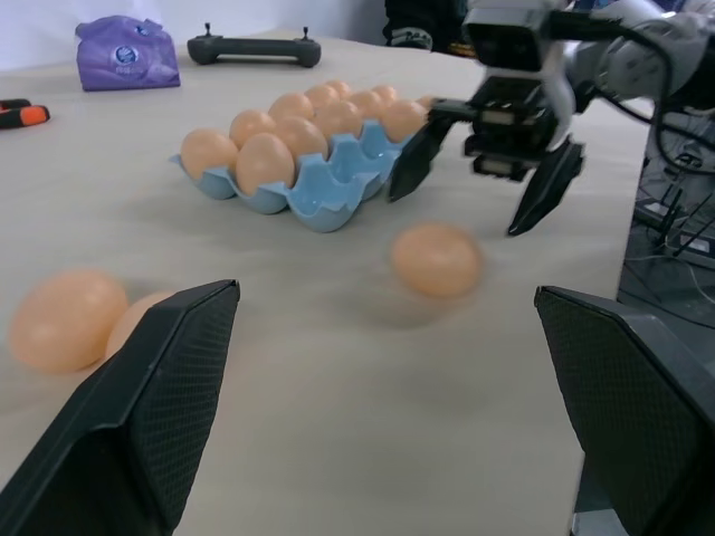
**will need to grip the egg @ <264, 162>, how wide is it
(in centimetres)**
~3.7 centimetres

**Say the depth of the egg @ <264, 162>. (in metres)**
~0.280 metres

